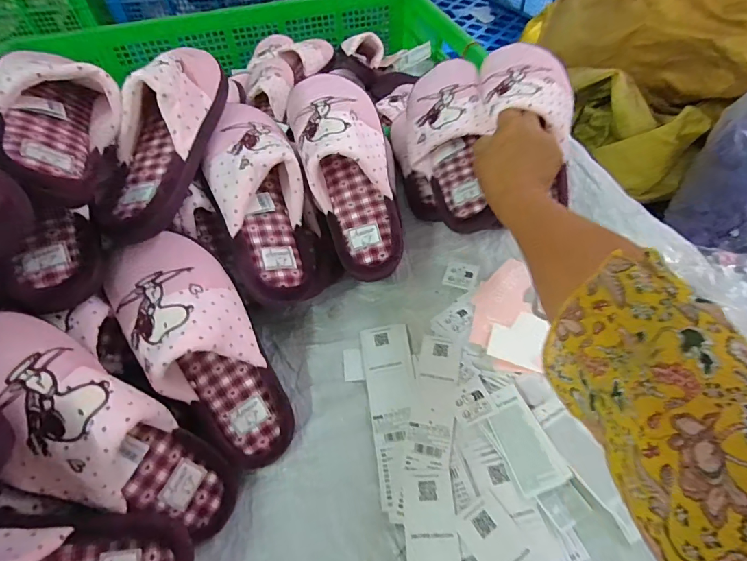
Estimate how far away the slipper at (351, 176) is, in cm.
46.5
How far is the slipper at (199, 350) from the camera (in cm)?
38.2
